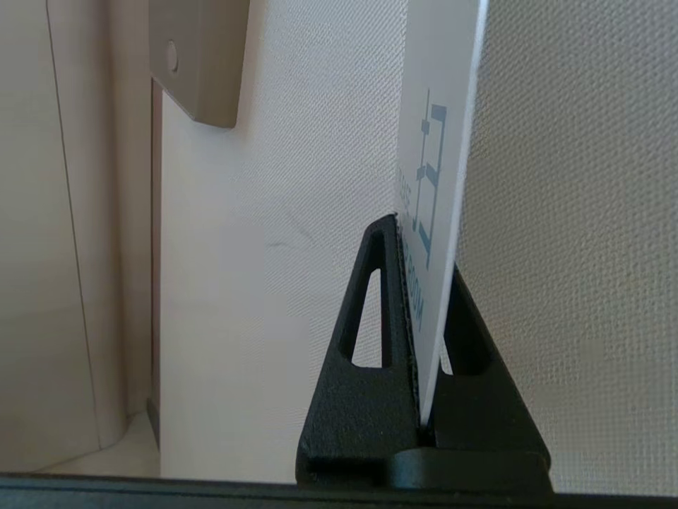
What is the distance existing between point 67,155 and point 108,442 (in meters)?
0.593

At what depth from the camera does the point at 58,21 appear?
1.611 ft

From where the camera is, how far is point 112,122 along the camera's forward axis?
59.6 cm

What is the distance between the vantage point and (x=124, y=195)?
26.30 inches

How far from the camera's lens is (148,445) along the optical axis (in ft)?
2.895

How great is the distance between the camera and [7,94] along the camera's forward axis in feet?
1.643

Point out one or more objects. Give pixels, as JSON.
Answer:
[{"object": "card", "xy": [439, 105]}]

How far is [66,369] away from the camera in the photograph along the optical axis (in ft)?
2.443

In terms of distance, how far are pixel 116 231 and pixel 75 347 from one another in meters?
0.210

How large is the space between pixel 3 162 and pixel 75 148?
0.247 feet

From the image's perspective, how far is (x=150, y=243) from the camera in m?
0.750

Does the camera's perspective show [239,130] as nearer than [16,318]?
Yes

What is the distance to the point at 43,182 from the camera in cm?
57.0

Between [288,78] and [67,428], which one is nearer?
[288,78]

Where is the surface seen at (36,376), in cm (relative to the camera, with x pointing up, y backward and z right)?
(-19.1, -71.9, -47.4)

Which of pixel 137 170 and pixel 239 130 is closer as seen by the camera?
pixel 239 130

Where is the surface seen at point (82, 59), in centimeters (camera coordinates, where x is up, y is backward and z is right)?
(22.2, -52.4, -29.2)

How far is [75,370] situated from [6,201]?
12.76 inches
